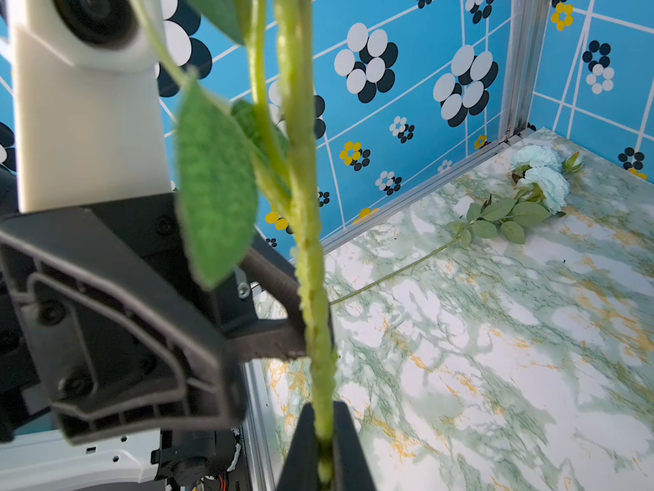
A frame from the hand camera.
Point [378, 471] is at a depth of 392 millimetres.
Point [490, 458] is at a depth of 369 millimetres.
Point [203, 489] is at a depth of 437 millimetres.
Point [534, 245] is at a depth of 501 millimetres.
